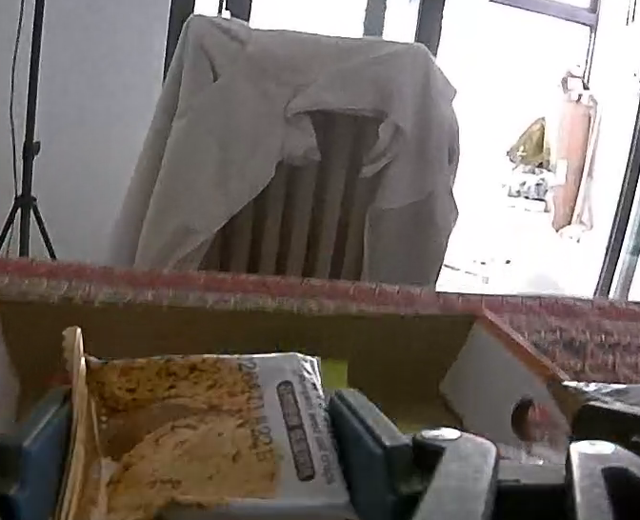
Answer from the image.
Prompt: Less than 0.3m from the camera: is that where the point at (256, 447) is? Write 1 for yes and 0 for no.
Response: 1

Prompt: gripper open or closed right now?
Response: Open, jaws are apart.

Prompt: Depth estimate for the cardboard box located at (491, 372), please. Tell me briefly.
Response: About 0.47m.

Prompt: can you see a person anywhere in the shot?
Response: No, nobody in view.

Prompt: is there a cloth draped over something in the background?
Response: Yes, a light grey cloth or garment hangs over something with vertical ribs.

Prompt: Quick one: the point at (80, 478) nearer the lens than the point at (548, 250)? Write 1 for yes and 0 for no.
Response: 1

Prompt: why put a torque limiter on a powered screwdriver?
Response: It stops driving at a set torque so you don't strip threads or damage the fastener.

